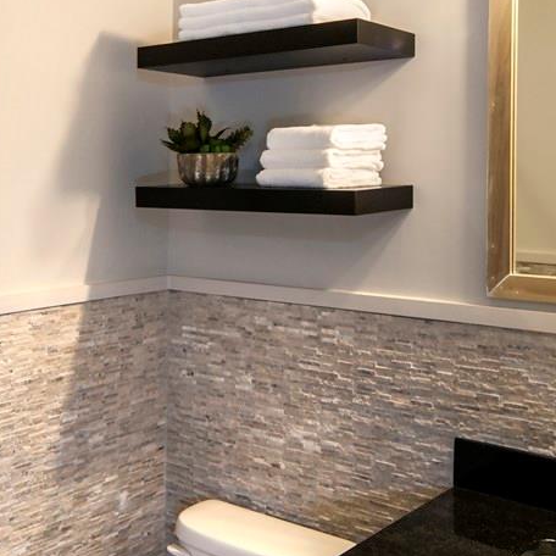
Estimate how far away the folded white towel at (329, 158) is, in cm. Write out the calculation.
Opposite edges: (260, 158), (382, 161)
Physical size ≈ 27.1 cm
Size in pixels = sqrt((382 - 260)^2 + (161 - 158)^2) = 122 px
Focal length ≈ 790 px
Depth = focal length * physical size / size in pixels = 790 * 27.1 / 122 = 175.5 cm
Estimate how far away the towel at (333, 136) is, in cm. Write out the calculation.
Opposite edges: (266, 136), (387, 136)
Physical size ≈ 26.6 cm
Size in pixels = 387 - 266 = 121 px
Depth = focal length * physical size / size in pixels = 790 * 26.6 / 121 = 173.7 cm
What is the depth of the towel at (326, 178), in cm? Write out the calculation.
Opposite edges: (255, 178), (381, 178)
Physical size ≈ 27.9 cm
Size in pixels = 381 - 255 = 126 px
Depth = focal length * physical size / size in pixels = 790 * 27.9 / 126 = 174.9 cm
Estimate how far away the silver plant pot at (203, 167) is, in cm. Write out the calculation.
Opposite edges: (177, 169), (238, 168)
Physical size ≈ 15.2 cm
Size in pixels = sqrt((238 - 177)^2 + (169 - 168)^2) = 61 px
Depth = focal length * physical size / size in pixels = 790 * 15.2 / 61 = 196.9 cm
